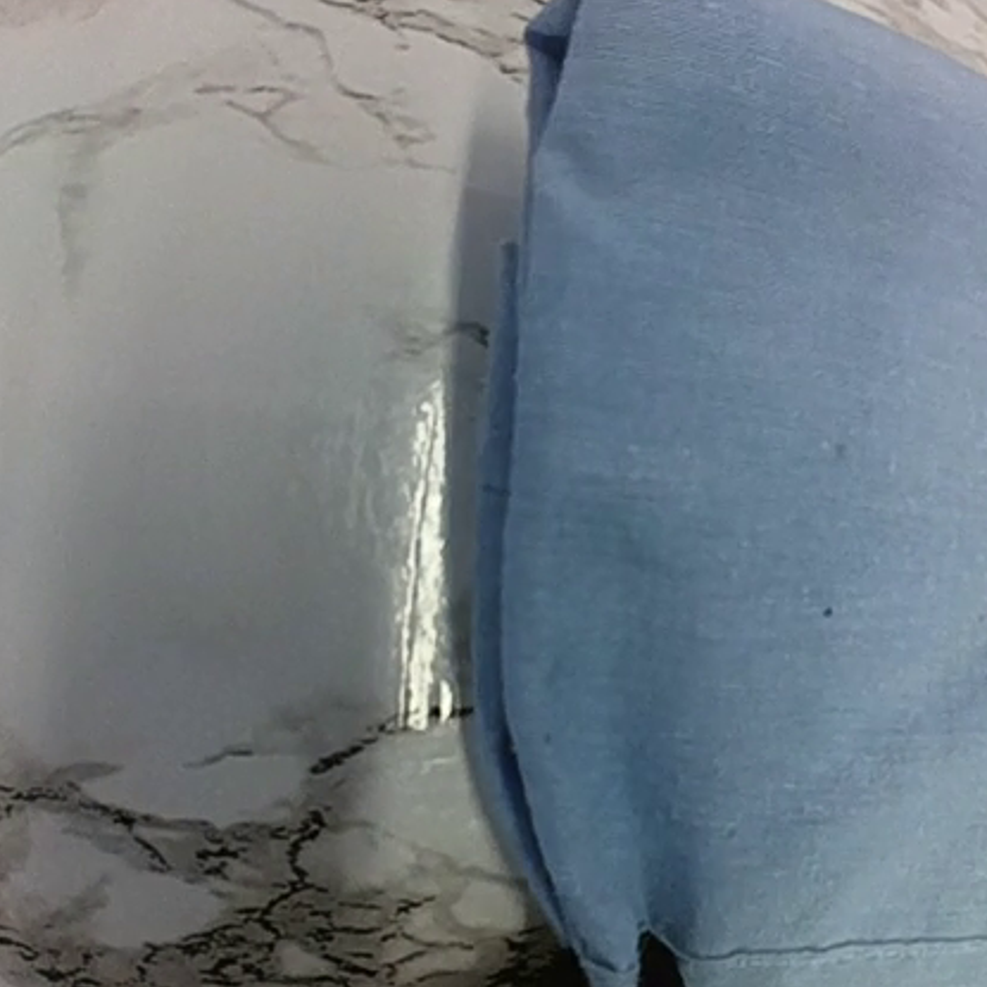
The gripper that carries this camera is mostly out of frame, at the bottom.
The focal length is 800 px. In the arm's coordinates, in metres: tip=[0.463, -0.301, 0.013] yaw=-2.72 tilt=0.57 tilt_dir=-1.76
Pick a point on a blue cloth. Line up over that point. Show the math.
Blue cloth: pixel (914, 655)
Where the gripper would land: (601, 963)
Error right in the image ≈ 0.044 m
Error up in the image ≈ 0.040 m
Image right, in the arm's axes = (cos(yaw), sin(yaw)) = (cos(-2.72), sin(-2.72)) = (-0.912, -0.409)
Image up, in the arm's axes = (-sin(yaw), cos(yaw)) = (0.409, -0.912)
Move = error right × image right + error up × image up = 0.044 × (-0.912, -0.409) + 0.040 × (0.409, -0.912) = (-0.024, -0.054) m
Target = tip + move = (0.463, -0.301) + (-0.024, -0.054) = (0.439, -0.355) m
Length of the move = √((-0.024)² + (-0.054)²) = 0.059 m
Lined up to begin with (within 0.02 m)? 0.059 ≥ 0.02, so no
